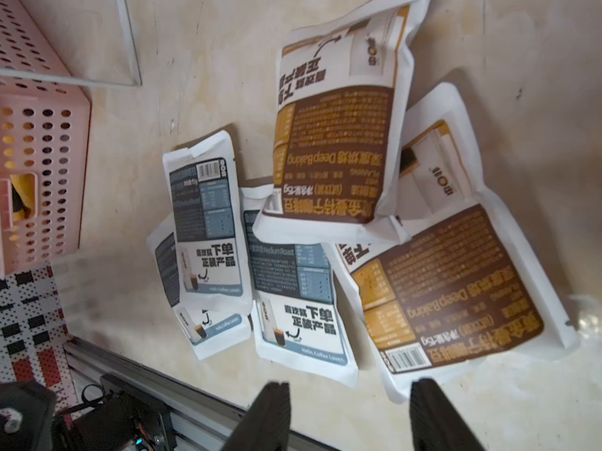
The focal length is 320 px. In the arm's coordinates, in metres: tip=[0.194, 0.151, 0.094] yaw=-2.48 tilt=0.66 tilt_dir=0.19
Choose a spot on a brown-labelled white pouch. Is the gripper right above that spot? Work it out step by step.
Brown-labelled white pouch: at (454, 289)
Going straight down, the gripper lands at: (427, 321)
Error right in the picture ≈ 0.011 m
Error up in the picture ≈ 0.016 m
Picture right, in the arm's axes = (cos(yaw), sin(yaw)) = (cos(-2.48), sin(-2.48)) = (-0.789, -0.614)
Picture up, in the arm's axes = (-sin(yaw), cos(yaw)) = (0.614, -0.789)
Move = error right × picture right + error up × picture up = 0.011 × (-0.789, -0.614) + 0.016 × (0.614, -0.789) = (0.001, -0.019) m
New position = tip + move = (0.194, 0.151) + (0.001, -0.019) = (0.195, 0.132) m
Distance to move = √(0.001² + (-0.019)²) = 0.019 m
Lined up (within 0.02 m)? 0.019 < 0.02, so yes
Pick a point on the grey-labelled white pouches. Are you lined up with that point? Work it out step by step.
Grey-labelled white pouches: at (206, 210)
Going straight down, the gripper lands at: (427, 321)
Error right in the picture ≈ -0.175 m
Error up in the picture ≈ 0.032 m
Picture right, in the arm's axes = (cos(yaw), sin(yaw)) = (cos(-2.48), sin(-2.48)) = (-0.789, -0.614)
Picture up, in the arm's axes = (-sin(yaw), cos(yaw)) = (0.614, -0.789)
Move = error right × picture right + error up × picture up = -0.175 × (-0.789, -0.614) + 0.032 × (0.614, -0.789) = (0.158, 0.082) m
New position = tip + move = (0.194, 0.151) + (0.158, 0.082) = (0.352, 0.233) m
Distance to move = √(0.158² + 0.082²) = 0.178 m
Lined up (within 0.02 m)? 0.178 ≥ 0.02, so no
